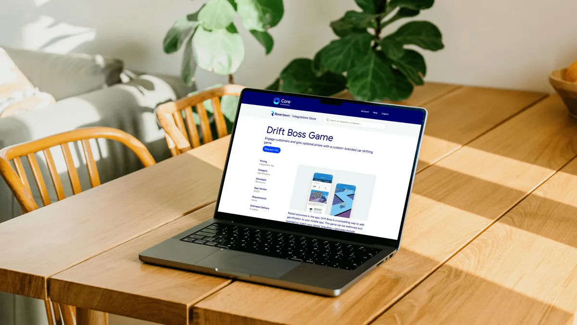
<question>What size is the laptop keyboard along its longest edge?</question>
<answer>Around 23.4 centimetres</answer>
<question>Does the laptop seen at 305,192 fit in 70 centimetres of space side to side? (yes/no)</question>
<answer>Yes</answer>
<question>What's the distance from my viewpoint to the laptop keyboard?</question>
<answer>Around 115.5 centimetres</answer>
